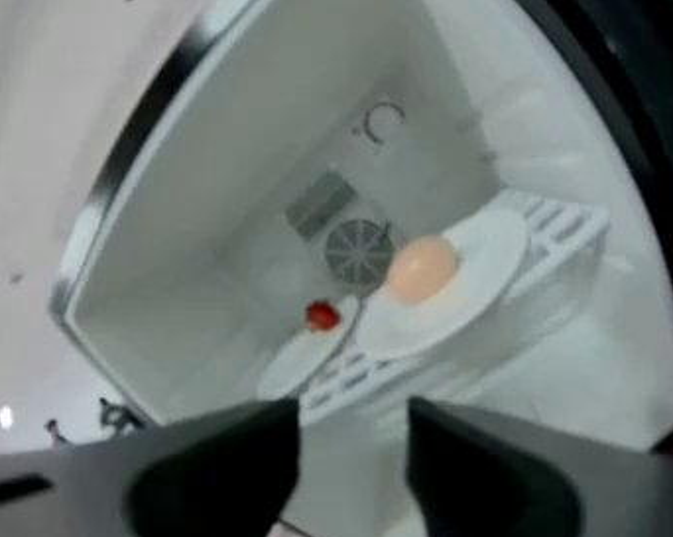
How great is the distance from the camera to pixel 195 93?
12.9 cm

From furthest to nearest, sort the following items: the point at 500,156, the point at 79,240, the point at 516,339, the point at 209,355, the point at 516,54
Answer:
the point at 516,339 → the point at 209,355 → the point at 500,156 → the point at 79,240 → the point at 516,54

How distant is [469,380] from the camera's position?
0.379 m

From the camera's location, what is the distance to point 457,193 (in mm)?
309

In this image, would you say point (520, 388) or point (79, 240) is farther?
point (520, 388)

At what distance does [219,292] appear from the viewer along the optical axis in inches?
14.86

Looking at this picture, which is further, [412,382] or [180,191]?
[412,382]

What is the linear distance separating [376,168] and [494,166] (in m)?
0.126

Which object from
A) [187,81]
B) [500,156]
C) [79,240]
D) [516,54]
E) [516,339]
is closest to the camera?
[516,54]

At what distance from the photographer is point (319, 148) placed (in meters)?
0.322

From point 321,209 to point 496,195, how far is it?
0.202 metres

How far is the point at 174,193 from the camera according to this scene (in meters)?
0.194

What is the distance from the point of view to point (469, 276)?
7.03 inches

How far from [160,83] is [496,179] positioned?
298 mm

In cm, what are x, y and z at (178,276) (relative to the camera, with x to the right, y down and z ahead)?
(-19.0, 1.0, 33.2)

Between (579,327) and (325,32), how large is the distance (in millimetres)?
407

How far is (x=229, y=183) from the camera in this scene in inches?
9.97

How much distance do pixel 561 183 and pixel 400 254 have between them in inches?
4.65

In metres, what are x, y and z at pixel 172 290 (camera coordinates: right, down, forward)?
(-0.190, 0.026, 0.319)

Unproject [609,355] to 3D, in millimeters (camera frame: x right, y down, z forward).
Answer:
(291, 96, 241)

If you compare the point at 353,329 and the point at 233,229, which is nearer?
the point at 353,329

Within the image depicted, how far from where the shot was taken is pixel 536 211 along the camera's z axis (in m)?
0.191

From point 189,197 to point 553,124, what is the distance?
24.7 cm
